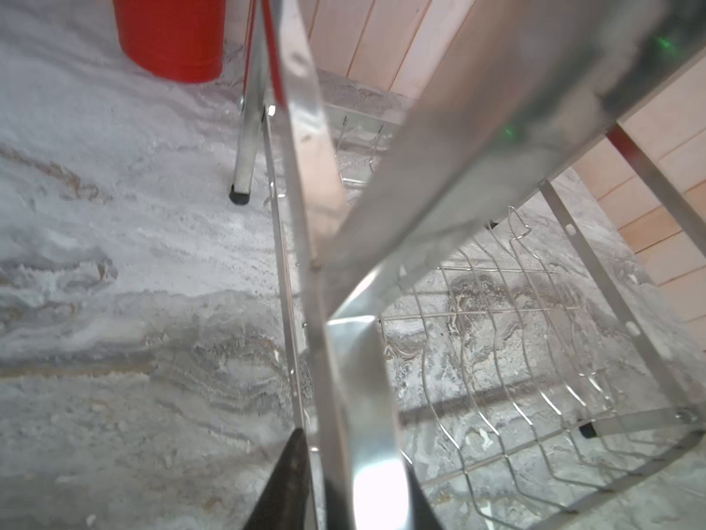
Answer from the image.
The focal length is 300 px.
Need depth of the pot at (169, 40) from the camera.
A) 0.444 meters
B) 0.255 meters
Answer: B
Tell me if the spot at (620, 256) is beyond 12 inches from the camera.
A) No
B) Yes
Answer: B
